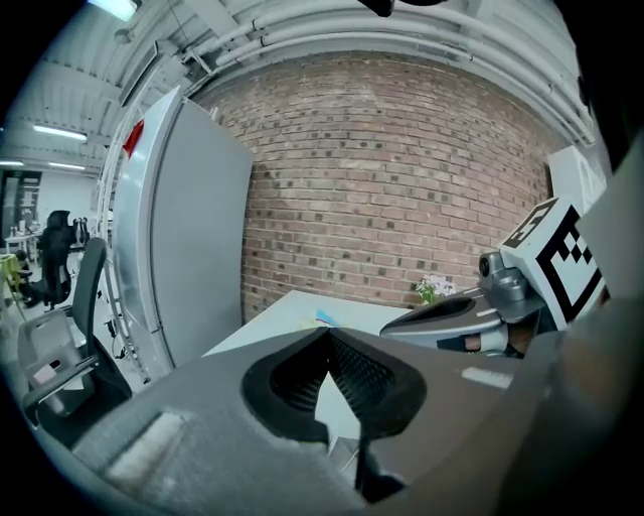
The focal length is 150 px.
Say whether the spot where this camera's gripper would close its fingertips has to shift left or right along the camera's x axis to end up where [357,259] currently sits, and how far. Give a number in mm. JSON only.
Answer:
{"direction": "right", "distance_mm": 157}

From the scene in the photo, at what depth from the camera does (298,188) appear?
0.768 meters

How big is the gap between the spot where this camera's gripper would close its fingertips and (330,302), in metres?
0.625

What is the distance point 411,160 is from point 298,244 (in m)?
0.732

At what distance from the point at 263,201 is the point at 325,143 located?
0.472m

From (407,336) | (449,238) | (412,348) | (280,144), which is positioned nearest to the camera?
(412,348)

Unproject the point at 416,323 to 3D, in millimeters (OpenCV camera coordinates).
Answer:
(80, 60, 115)

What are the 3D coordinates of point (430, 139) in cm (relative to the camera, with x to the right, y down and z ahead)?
(56.6, -61.7, 59.9)

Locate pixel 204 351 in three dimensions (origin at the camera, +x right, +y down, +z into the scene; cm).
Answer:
(-57.1, 46.2, 54.1)

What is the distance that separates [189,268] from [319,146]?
0.847 m

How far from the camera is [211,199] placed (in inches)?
21.06

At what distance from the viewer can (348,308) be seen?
2.176 ft

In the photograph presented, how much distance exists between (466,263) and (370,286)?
53.9 cm

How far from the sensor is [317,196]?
0.752 meters

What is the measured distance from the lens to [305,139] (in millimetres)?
733

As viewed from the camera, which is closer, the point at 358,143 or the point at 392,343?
the point at 392,343

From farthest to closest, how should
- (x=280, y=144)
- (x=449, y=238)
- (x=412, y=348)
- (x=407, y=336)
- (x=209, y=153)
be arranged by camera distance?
(x=280, y=144) > (x=449, y=238) > (x=209, y=153) > (x=407, y=336) > (x=412, y=348)

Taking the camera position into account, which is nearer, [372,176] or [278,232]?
[372,176]

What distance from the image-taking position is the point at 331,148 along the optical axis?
712 millimetres

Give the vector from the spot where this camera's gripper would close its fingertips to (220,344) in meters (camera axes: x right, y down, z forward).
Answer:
(-0.285, 0.186, 0.216)

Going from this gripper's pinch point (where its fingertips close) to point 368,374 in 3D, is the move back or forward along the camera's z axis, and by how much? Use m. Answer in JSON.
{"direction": "back", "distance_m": 0.047}

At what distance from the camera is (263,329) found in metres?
0.436

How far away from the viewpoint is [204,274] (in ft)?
1.822

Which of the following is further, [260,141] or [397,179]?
[260,141]

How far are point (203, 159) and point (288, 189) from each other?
434mm

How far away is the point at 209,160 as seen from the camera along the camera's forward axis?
47.1 centimetres

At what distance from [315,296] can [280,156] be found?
808 mm
